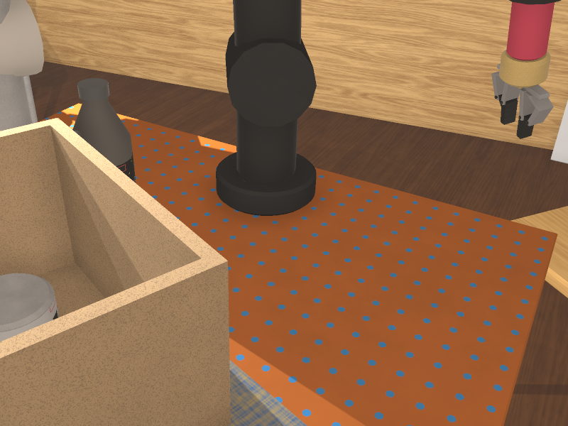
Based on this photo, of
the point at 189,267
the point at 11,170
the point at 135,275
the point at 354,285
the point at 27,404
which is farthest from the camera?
the point at 354,285

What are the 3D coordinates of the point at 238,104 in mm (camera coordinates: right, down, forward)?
(-52, -127, 731)

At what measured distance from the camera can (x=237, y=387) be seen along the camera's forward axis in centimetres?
56.3

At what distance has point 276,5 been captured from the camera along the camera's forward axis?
2.270 feet

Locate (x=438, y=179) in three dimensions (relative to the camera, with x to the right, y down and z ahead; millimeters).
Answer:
(590, -126, 2404)

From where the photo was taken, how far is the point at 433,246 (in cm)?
76.2

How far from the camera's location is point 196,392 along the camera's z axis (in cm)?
48.1

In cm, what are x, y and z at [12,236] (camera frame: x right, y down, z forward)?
(-27.8, 2.4, 64.4)

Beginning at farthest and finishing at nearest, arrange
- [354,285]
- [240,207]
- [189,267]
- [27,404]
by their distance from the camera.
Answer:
[240,207], [354,285], [189,267], [27,404]

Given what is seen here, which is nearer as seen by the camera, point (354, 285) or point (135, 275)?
point (135, 275)

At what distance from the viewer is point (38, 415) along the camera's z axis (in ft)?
1.281

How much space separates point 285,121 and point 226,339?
13.55 inches

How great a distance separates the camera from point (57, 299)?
0.652 metres

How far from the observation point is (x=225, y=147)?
3.187ft

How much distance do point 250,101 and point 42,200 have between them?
253 millimetres

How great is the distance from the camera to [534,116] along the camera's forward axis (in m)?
0.780

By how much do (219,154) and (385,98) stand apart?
198.8 cm

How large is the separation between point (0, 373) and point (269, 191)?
0.472 meters

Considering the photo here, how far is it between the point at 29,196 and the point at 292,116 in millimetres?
306

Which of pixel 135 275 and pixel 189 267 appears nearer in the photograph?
pixel 189 267

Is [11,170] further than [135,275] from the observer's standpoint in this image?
Yes

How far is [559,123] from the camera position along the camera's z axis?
2.601 meters

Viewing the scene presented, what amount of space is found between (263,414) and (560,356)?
1322 mm
